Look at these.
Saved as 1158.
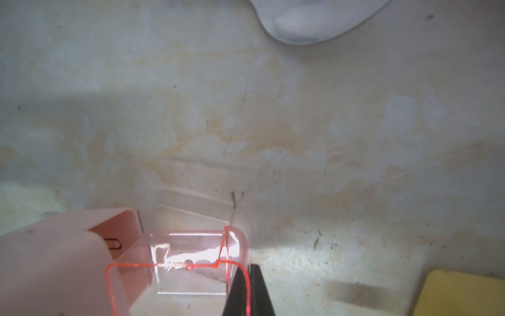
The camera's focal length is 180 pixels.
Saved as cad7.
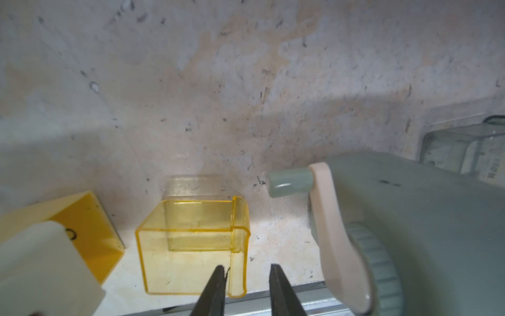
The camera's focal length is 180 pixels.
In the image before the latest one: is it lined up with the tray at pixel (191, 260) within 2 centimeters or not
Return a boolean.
False
